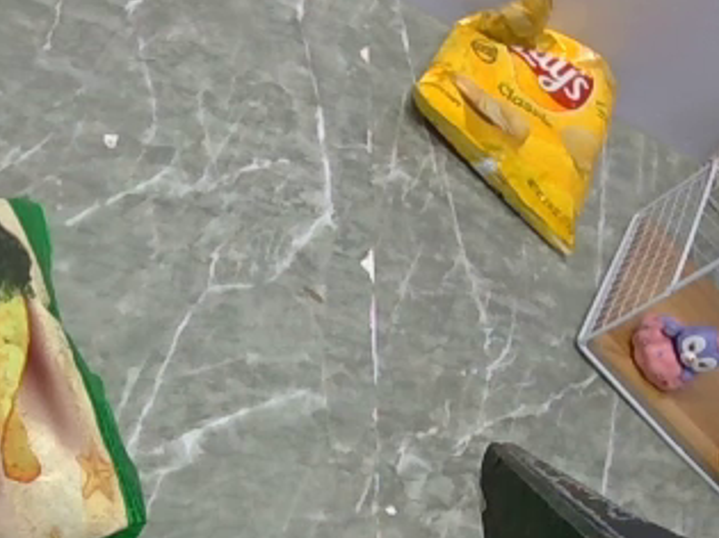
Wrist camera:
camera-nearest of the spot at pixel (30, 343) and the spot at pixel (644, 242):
the spot at pixel (30, 343)
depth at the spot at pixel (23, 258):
34.5 cm
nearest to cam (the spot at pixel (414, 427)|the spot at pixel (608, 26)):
the spot at pixel (414, 427)
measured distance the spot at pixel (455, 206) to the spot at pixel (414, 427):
19.6 cm
